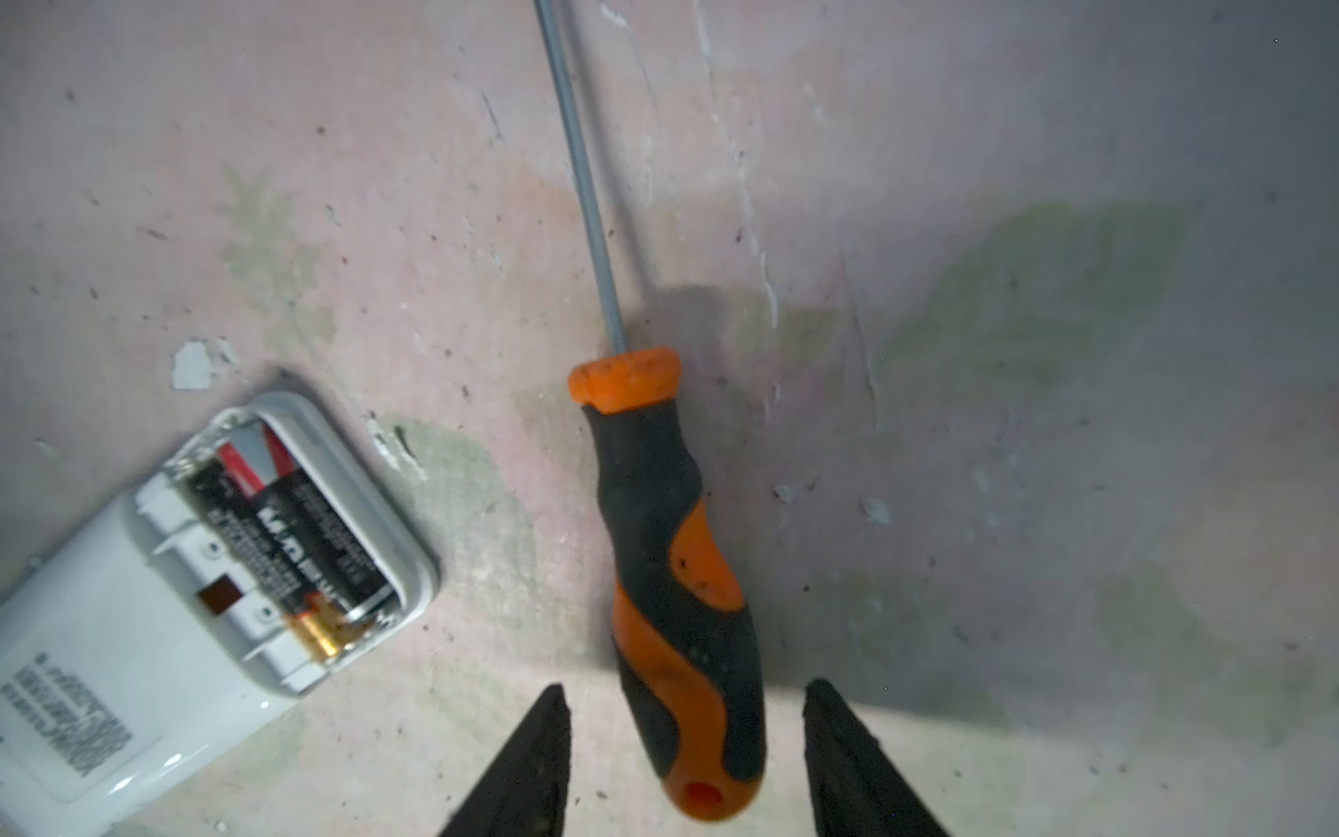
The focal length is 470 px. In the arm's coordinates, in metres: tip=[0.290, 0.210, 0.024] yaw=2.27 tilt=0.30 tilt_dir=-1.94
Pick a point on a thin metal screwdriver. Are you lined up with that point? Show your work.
Thin metal screwdriver: pixel (569, 120)
Going straight down, the gripper lands at: (675, 709)
Gap right in the picture ≈ -0.018 m
Gap up in the picture ≈ 0.103 m
Picture right, in the arm's axes = (cos(yaw), sin(yaw)) = (cos(2.27), sin(2.27)) = (-0.644, 0.765)
Picture up, in the arm's axes = (-sin(yaw), cos(yaw)) = (-0.765, -0.644)
Move = gap right · picture right + gap up · picture up = -0.018 · (-0.644, 0.765) + 0.103 · (-0.765, -0.644) = (-0.067, -0.080) m
Target = tip + move = (0.290, 0.210) + (-0.067, -0.080) = (0.223, 0.130) m
Distance to move = √((-0.067)² + (-0.080)²) = 0.104 m
Lined up (within 0.02 m)? 0.104 ≥ 0.02, so no
